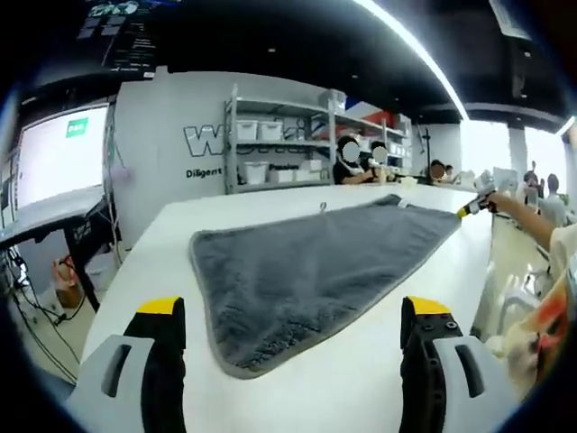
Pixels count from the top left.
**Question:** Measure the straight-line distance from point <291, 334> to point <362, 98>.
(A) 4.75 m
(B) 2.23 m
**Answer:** A

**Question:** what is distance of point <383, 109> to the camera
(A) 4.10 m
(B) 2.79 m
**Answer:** A

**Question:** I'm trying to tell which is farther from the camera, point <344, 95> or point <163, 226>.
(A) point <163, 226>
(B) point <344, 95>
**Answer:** B

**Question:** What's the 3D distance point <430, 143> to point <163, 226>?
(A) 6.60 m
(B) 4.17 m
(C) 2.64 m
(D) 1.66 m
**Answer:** A

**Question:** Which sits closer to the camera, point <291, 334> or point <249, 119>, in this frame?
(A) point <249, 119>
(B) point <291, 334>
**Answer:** B

